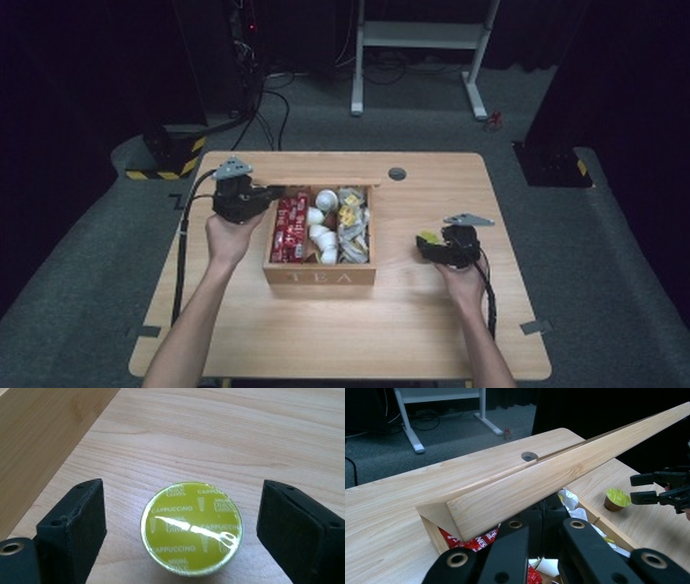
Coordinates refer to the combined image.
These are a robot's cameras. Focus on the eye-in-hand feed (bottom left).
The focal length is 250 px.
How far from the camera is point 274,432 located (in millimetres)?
210

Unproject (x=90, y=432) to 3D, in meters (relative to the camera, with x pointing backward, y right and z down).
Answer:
(-0.222, -0.073, -0.048)

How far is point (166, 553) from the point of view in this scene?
0.12m

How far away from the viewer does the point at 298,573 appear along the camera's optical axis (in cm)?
8.2

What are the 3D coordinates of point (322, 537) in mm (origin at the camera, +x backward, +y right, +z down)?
(-71, 42, 14)

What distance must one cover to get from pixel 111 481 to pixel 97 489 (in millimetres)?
98

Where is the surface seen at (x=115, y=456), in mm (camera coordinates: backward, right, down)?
(-205, -47, -25)

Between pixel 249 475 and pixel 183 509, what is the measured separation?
0.249ft

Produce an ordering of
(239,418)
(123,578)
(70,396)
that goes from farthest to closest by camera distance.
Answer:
(239,418), (70,396), (123,578)

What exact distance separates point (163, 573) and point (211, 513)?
5.0 centimetres

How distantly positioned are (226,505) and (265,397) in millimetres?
146

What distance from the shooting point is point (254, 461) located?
0.637 feet

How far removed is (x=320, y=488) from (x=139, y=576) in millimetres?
136

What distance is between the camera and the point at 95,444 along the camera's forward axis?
214mm

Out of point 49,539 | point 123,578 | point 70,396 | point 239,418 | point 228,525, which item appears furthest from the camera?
point 239,418

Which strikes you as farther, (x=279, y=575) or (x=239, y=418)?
(x=239, y=418)

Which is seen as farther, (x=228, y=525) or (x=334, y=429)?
(x=334, y=429)

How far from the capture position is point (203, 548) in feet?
0.40

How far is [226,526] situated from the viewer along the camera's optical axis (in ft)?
0.42

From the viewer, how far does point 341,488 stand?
17.8cm

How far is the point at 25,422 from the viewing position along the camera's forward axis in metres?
0.16

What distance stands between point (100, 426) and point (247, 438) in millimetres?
128

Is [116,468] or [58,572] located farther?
[116,468]
